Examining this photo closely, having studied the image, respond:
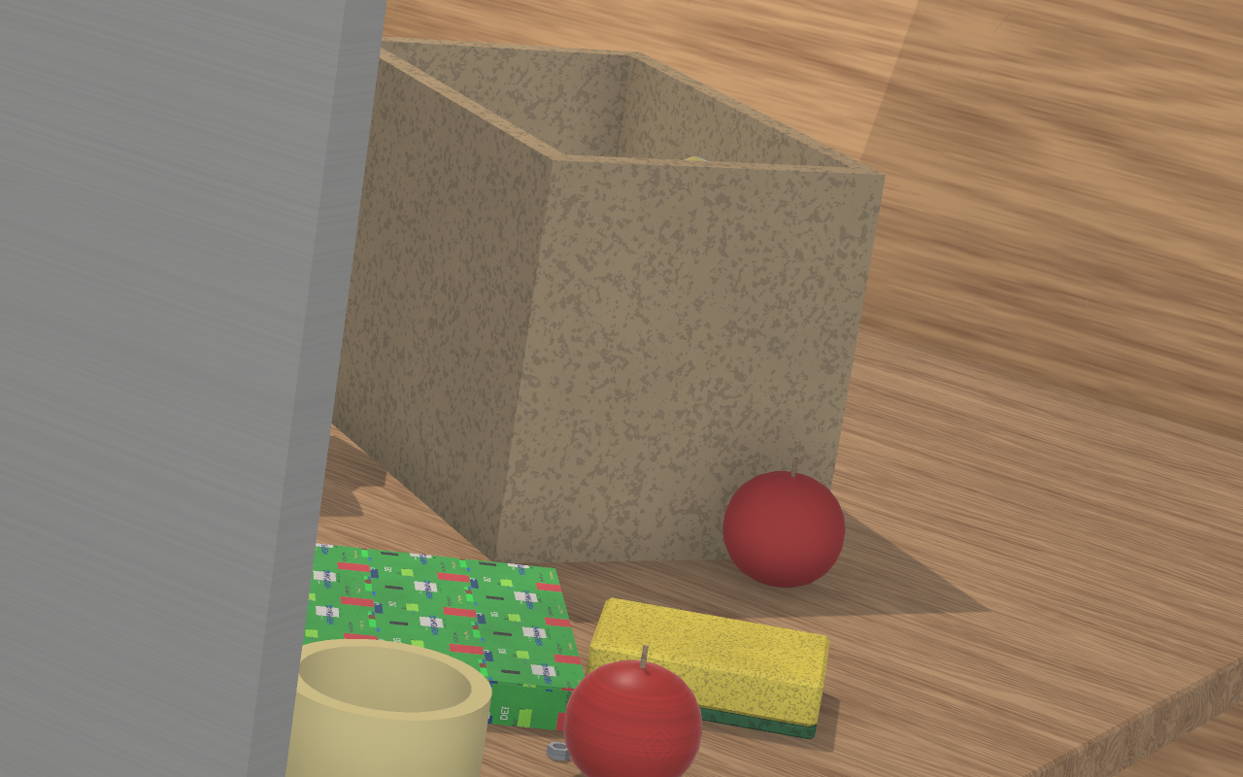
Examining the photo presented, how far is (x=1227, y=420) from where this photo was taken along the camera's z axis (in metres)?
2.26

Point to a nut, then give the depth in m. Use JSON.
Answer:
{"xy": [557, 751], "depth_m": 1.533}

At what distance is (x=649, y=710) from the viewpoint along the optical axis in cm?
148.1

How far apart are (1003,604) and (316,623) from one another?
17.03 inches

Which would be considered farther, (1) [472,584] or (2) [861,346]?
(2) [861,346]

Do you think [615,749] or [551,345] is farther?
[551,345]

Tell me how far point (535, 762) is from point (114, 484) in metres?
0.52

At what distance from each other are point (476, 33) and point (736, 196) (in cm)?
80.2

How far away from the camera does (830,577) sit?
1.85 metres

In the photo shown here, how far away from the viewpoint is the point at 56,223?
1.04m

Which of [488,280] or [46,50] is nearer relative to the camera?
[46,50]

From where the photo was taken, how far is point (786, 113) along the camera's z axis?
2.41 metres

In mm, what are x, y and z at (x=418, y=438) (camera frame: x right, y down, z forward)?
(-113, 28, 1874)

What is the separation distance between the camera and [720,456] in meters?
1.83

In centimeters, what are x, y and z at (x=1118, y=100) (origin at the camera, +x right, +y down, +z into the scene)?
(33.4, -19.4, 226.9)

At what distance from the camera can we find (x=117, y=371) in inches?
40.77

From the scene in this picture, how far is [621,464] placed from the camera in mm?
1801

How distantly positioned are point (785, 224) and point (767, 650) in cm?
27.2
